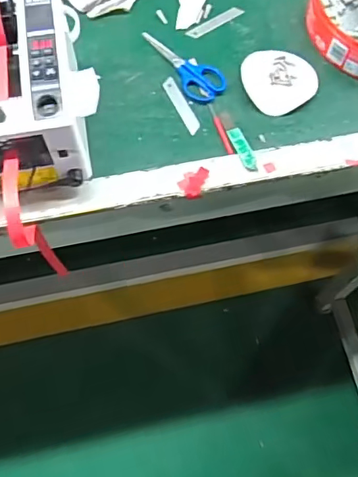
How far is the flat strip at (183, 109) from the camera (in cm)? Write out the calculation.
Opposite edges: (166, 79), (197, 132)
True span across the line of sight ≈ 9.1 cm
Span in the image = √((197 - 166)² + (132 - 79)²) = 61 px
Focal length ≈ 510 px
Depth = focal length × true span / span in the image = 510 × 9.1 / 61 = 76.1 cm
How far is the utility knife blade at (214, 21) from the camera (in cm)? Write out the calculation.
Opposite edges: (188, 36), (241, 9)
True span across the line of sight ≈ 9.6 cm
Span in the image = √((241 - 188)² + (36 - 9)²) = 59 px
Depth = focal length × true span / span in the image = 510 × 9.6 / 59 = 83.0 cm
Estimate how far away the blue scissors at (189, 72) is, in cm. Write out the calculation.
Opposite edges: (142, 36), (225, 79)
True span across the line of sight ≈ 14.2 cm
Span in the image = √((225 - 142)² + (79 - 36)²) = 93 px
Depth = focal length × true span / span in the image = 510 × 14.2 / 93 = 77.9 cm
